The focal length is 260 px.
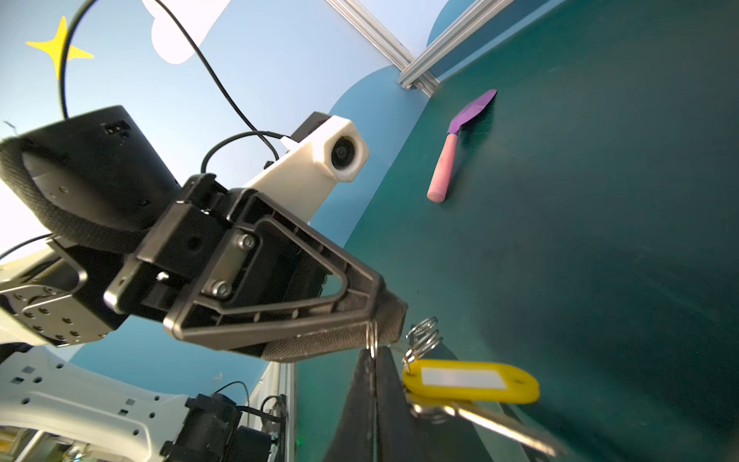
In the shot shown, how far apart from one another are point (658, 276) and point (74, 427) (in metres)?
0.52

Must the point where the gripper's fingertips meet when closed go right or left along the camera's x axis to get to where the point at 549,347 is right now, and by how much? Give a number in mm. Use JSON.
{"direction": "right", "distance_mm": 117}

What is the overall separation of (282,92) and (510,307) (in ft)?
2.10

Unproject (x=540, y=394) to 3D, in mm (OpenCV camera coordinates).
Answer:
(104, 106, 160)

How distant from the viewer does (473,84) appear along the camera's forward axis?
1.637 ft

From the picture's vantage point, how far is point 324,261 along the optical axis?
105 millimetres

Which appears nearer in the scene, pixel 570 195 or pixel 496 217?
pixel 570 195

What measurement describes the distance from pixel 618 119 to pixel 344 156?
8.87 inches

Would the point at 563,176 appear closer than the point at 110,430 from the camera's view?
Yes

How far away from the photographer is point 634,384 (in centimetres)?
13.0

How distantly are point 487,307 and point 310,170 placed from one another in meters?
0.18

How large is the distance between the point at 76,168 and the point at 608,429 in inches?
11.49

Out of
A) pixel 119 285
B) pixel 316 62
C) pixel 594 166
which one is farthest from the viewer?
pixel 316 62

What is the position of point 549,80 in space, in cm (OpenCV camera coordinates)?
(21.2, -14.7, 31.2)

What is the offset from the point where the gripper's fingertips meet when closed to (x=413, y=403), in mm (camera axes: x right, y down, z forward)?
(17, 20, 8)

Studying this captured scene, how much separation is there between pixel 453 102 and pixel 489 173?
279 millimetres

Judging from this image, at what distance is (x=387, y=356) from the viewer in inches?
3.36

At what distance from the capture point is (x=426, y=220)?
38.5cm

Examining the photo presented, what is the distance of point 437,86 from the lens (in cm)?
69.7

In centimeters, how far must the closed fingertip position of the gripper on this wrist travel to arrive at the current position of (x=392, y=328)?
1.3

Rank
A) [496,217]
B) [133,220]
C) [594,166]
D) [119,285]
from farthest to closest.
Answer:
1. [496,217]
2. [594,166]
3. [133,220]
4. [119,285]

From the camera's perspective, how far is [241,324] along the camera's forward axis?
0.10m

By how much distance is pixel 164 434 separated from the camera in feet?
1.04

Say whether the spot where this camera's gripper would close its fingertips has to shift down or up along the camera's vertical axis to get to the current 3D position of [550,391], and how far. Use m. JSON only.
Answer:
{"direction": "down", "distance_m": 0.052}

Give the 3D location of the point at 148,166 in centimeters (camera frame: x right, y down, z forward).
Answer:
(-12.8, -2.4, 14.8)

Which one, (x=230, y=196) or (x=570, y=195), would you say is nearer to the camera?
(x=230, y=196)

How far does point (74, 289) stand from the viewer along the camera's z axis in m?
0.15
